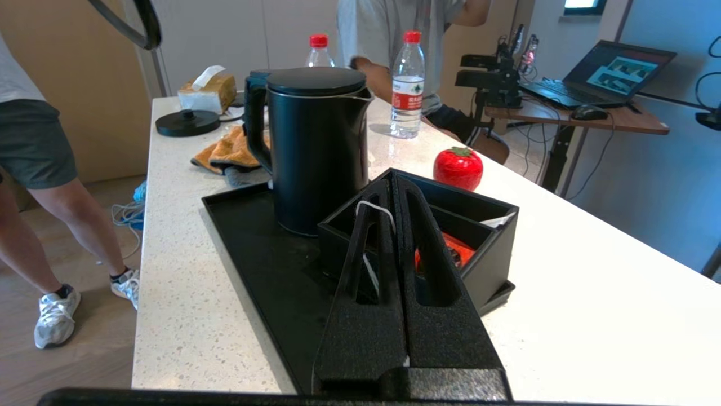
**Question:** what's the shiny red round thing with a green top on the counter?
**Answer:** A red tomato, possibly a fake one

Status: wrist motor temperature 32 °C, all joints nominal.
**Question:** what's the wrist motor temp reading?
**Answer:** The wrist motor is at 32 °C.

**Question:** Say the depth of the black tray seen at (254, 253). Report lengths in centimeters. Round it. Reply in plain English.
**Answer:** 44 centimeters or so.

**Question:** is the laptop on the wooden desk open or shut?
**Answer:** The laptop is open with its screen on.

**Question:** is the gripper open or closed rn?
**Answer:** Closed

